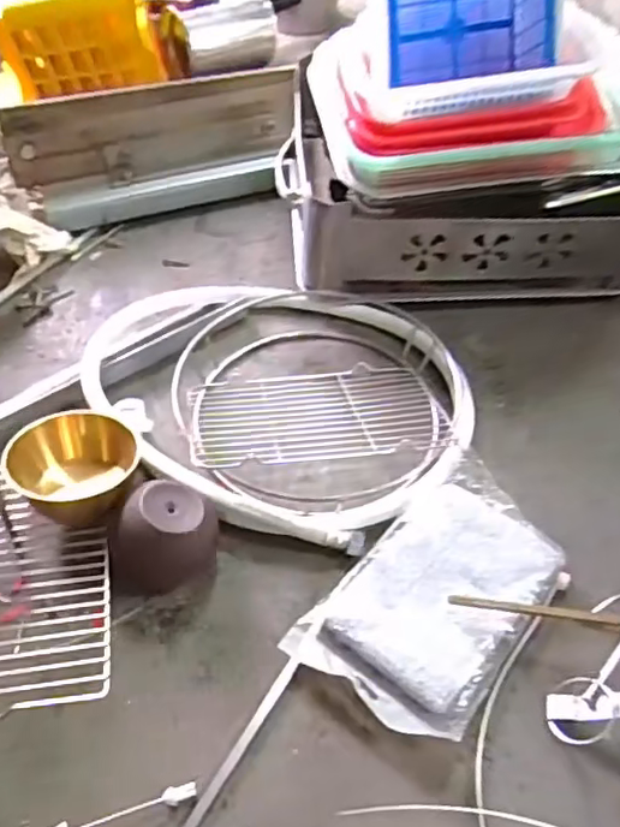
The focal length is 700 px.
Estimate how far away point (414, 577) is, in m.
0.602
